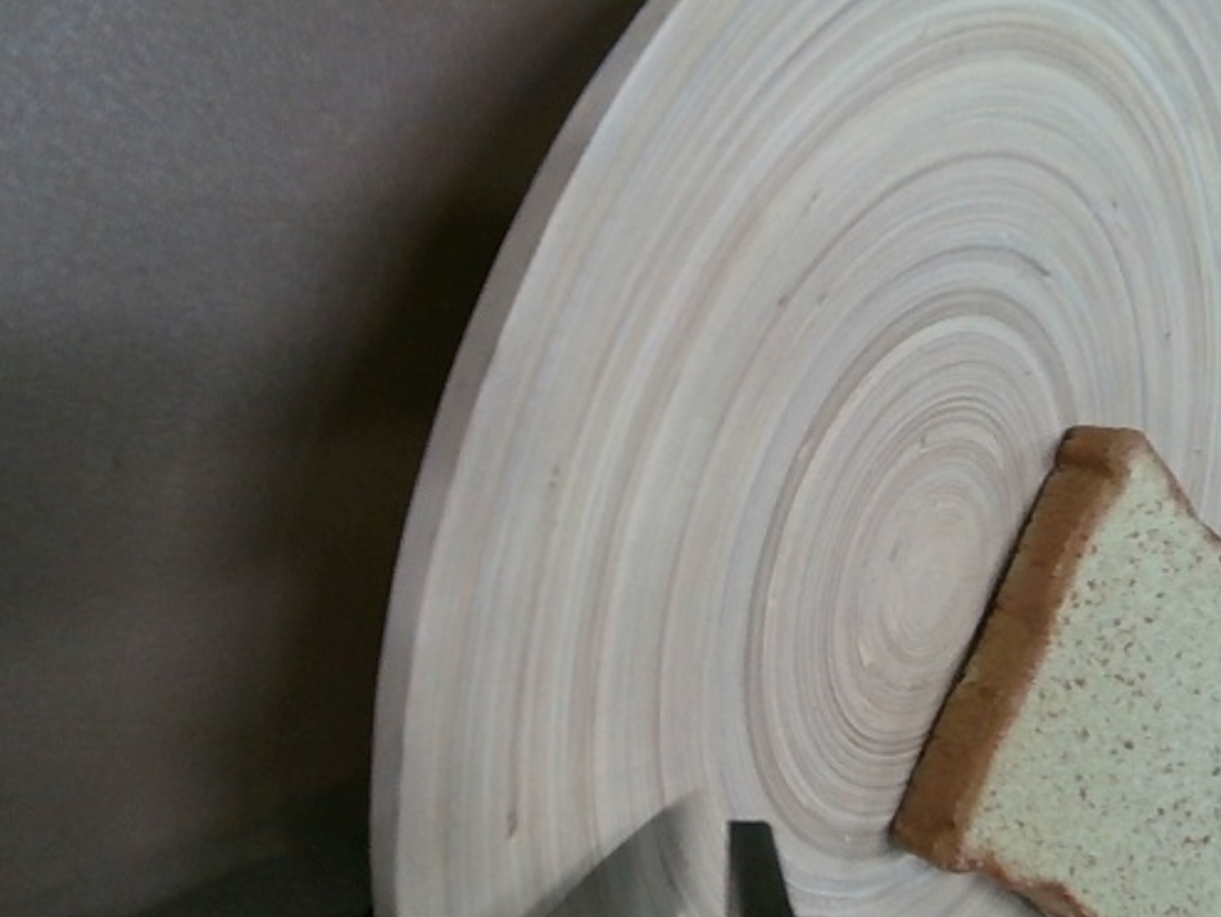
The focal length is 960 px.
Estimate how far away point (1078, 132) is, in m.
0.201
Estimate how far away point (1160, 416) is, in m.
0.265
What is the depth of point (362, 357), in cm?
12.9
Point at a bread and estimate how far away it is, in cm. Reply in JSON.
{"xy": [1113, 764], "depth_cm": 23.9}
